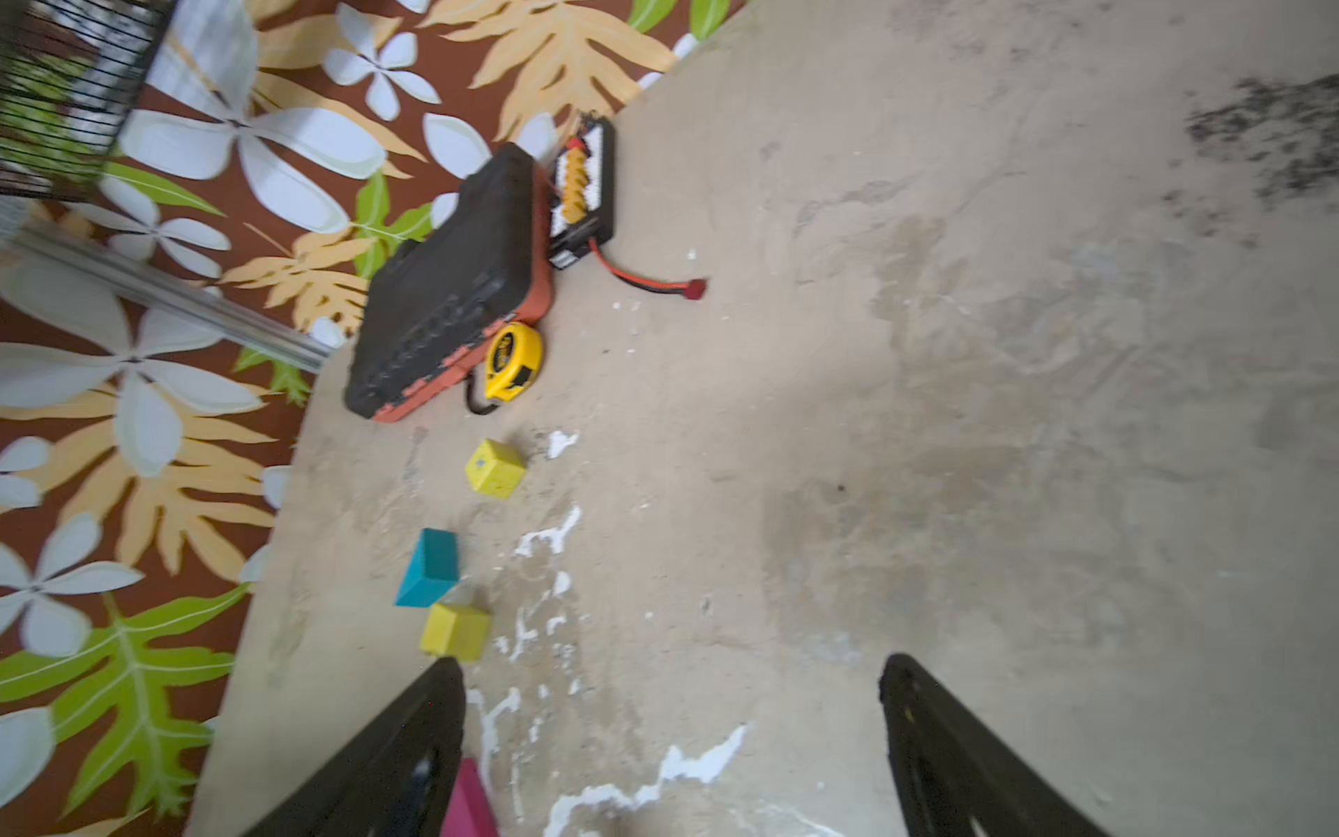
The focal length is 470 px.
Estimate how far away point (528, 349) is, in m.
0.39
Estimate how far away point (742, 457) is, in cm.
26.5
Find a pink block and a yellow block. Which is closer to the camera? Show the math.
Pink block: at (467, 803), depth ≈ 27.9 cm
Yellow block: at (495, 469), depth ≈ 35.1 cm
Depths: 27.9 < 35.1
Answer: pink block
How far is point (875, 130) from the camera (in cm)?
28.6
